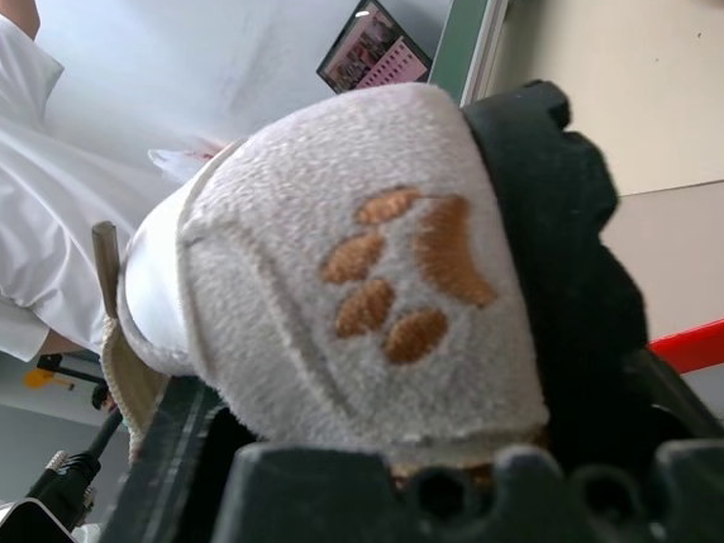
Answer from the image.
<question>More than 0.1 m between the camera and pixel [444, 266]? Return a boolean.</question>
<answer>False</answer>
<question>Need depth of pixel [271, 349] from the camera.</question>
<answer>Approx. 0.06 m</answer>
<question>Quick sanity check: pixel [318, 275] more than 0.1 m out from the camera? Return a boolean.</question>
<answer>False</answer>
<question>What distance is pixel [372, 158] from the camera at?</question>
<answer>Approx. 0.06 m</answer>
